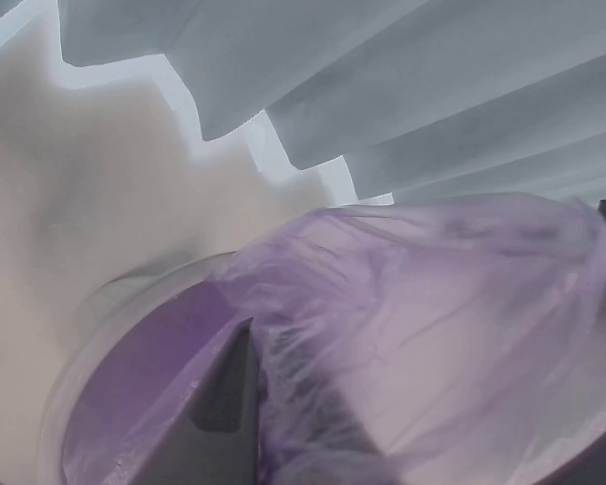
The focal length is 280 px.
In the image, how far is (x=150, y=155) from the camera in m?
0.34

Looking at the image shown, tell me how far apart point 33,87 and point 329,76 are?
388 mm

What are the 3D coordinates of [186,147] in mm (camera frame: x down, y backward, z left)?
(-140, -385, 176)

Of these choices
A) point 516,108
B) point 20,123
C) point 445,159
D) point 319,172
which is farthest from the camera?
point 319,172

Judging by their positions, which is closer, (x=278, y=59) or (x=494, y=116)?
(x=278, y=59)

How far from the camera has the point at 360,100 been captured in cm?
32.5

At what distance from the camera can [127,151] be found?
31.5 centimetres

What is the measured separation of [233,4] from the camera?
194 millimetres

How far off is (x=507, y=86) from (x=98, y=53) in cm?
48.4

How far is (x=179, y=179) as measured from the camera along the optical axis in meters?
0.38

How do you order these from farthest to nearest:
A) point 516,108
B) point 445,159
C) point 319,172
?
point 319,172 → point 445,159 → point 516,108

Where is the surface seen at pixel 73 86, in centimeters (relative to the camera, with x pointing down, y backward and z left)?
(-19.0, -25.1, 29.8)

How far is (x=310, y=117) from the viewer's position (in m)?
0.38

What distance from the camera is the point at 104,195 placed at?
295 mm

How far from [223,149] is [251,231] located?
146 mm

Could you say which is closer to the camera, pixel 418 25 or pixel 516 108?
pixel 418 25

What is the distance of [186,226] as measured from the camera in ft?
1.25

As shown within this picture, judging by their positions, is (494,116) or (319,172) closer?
(494,116)

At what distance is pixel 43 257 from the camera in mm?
231

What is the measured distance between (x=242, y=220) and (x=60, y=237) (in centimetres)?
27.4

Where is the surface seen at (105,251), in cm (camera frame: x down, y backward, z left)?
(2.1, -29.4, 23.6)

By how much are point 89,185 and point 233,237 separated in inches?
9.02

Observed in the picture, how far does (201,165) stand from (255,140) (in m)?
0.11
